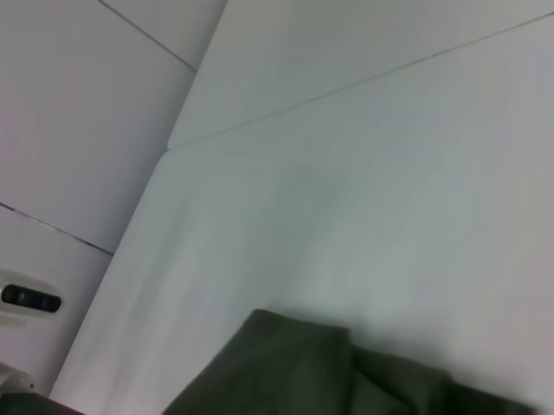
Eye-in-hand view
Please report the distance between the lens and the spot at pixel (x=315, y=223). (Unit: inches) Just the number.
21.1
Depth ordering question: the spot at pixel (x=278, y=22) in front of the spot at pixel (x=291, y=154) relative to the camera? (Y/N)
N.
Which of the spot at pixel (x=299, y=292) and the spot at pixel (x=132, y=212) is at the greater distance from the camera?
spot at pixel (x=132, y=212)
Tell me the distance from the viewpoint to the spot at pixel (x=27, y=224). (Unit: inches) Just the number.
36.3
